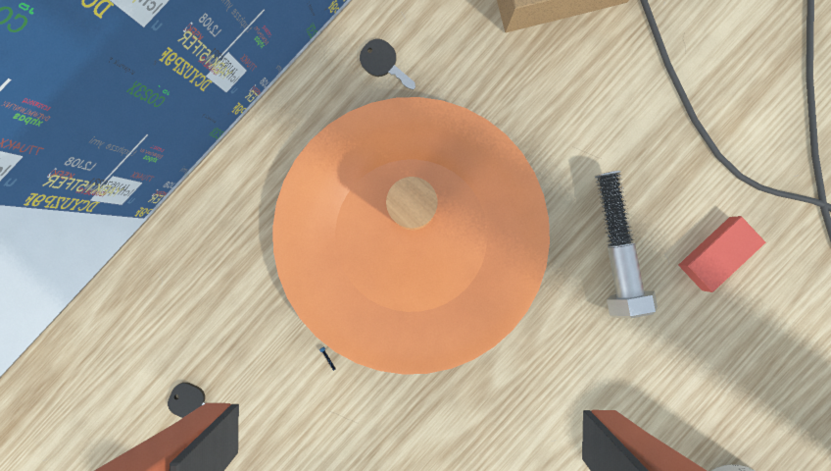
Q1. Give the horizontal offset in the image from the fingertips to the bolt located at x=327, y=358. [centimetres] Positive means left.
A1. 6.5

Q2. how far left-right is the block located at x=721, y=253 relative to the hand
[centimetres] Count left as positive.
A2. -22.9

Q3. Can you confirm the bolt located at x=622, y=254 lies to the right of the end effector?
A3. yes

